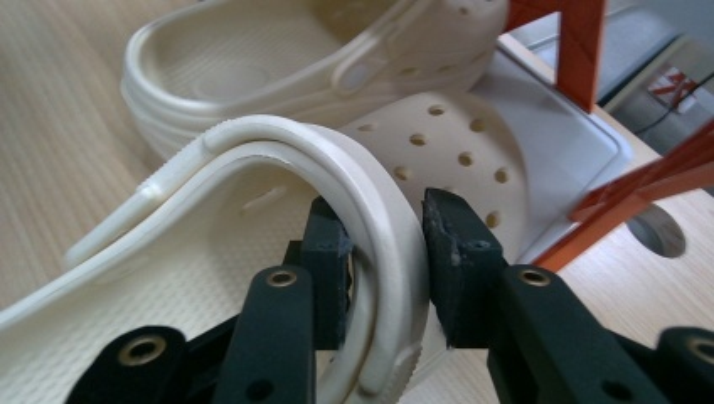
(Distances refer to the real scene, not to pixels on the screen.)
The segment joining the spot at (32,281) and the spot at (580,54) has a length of 37.4cm.
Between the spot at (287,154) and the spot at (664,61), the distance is 155.6cm.
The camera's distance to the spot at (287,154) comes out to 9.1cm.
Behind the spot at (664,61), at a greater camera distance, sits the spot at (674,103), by 47.3cm.
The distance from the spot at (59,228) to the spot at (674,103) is 222.0cm.
